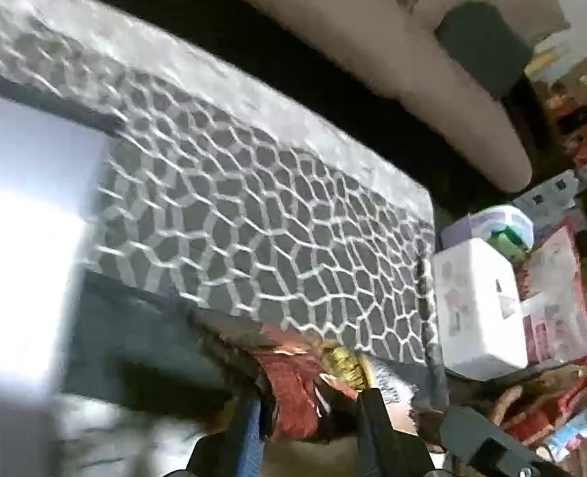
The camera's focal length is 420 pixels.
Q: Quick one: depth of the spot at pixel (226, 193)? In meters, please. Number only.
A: 0.413
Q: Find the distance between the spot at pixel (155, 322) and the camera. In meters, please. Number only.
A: 0.309
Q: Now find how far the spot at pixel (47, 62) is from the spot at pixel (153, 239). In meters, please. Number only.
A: 0.218
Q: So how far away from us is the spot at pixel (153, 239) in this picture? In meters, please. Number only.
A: 0.342
